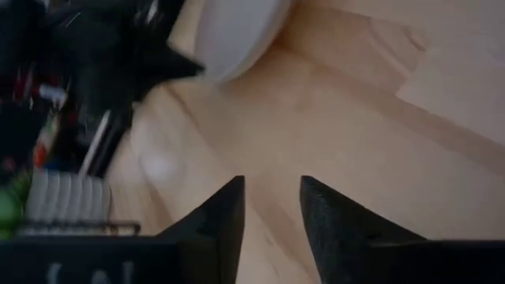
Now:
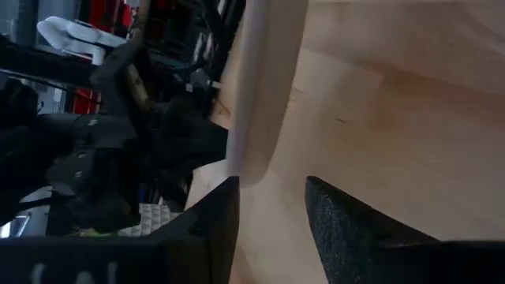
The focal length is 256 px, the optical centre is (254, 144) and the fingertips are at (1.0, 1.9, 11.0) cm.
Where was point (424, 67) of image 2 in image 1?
[341, 64]
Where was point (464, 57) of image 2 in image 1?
[369, 61]
